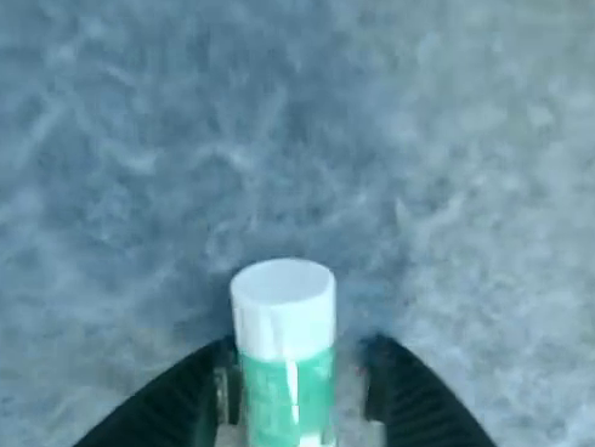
Tell me the distance from the viewpoint to the point at (x=338, y=23).
[A] 5.5 centimetres [B] 9.9 centimetres
B
What's the depth of the point at (x=293, y=64) in this frame?
[A] 19.1 centimetres [B] 10.1 centimetres [C] 68.1 centimetres [D] 36.1 centimetres
B
I want to know how far the point at (x=216, y=245) is from the camera.
[A] 11.3 centimetres [B] 36.5 centimetres [C] 24.7 centimetres [D] 16.7 centimetres
A
Find the distance between the point at (x=11, y=118) and the camera.
[A] 10.4 centimetres [B] 5.9 centimetres
A
